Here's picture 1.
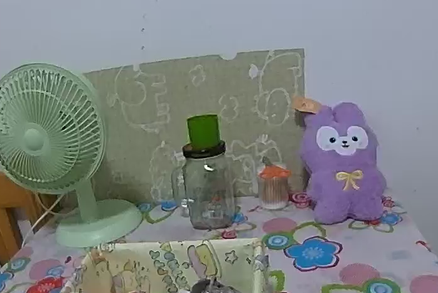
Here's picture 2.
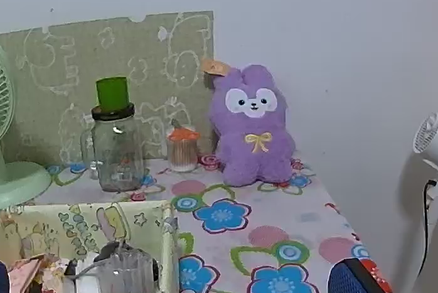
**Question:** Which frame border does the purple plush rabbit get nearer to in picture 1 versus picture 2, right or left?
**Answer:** right

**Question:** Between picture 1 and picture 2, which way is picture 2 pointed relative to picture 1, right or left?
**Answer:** right

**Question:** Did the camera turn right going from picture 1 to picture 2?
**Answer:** yes

